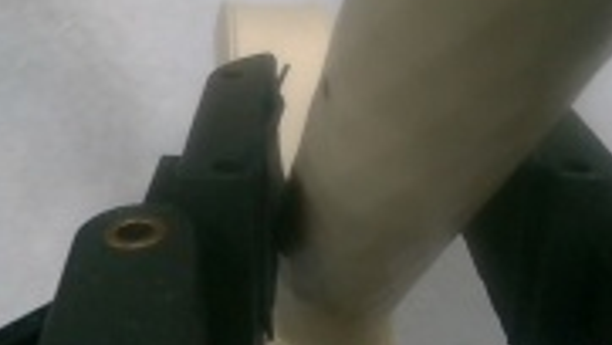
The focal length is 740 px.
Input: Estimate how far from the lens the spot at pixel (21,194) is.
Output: 24 centimeters, roughly.
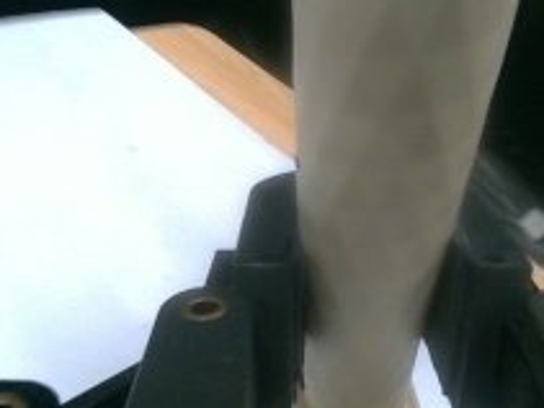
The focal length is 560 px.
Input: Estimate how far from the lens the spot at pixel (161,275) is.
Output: 27 centimeters, roughly.
